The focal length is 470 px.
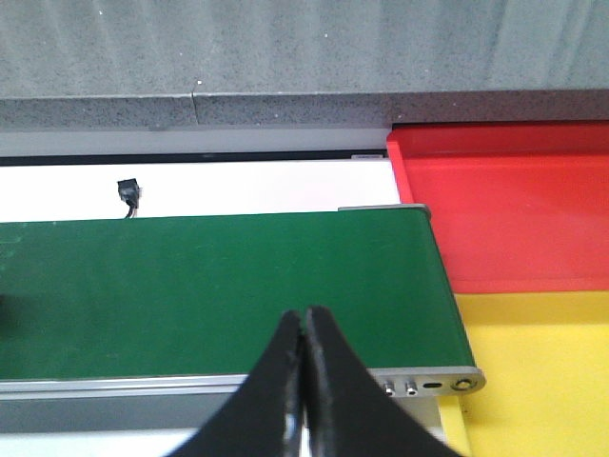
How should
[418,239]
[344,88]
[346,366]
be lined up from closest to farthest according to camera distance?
[346,366]
[418,239]
[344,88]

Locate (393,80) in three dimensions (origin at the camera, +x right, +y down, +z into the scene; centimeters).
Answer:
(10.1, -15.1, 51.9)

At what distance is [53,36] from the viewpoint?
63.3cm

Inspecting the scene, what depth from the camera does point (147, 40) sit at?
61.6 cm

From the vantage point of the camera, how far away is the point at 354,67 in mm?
545

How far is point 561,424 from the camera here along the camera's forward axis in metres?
0.328

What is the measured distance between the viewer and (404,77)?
0.521 meters

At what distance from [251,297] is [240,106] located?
0.838 feet

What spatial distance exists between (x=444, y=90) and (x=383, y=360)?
317mm

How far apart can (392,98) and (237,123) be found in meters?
0.173

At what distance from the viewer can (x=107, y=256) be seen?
37.0 cm

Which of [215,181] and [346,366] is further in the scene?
[215,181]

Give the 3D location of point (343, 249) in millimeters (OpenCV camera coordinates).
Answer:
(32, 25, 366)

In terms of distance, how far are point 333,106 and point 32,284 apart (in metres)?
0.332

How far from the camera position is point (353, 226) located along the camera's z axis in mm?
384

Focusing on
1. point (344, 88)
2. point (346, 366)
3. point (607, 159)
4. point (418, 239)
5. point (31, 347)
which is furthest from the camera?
point (607, 159)

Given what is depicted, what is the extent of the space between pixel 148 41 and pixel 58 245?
0.342 m

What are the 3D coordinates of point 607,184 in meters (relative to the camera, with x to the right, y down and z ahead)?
(0.332, -0.036, 0.512)

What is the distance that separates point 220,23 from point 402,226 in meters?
0.433

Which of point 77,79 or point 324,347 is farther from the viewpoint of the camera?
point 77,79

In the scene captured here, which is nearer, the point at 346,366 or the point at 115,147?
the point at 346,366

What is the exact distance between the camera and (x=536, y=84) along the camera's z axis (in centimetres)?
50.0

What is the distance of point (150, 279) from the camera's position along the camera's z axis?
352 millimetres
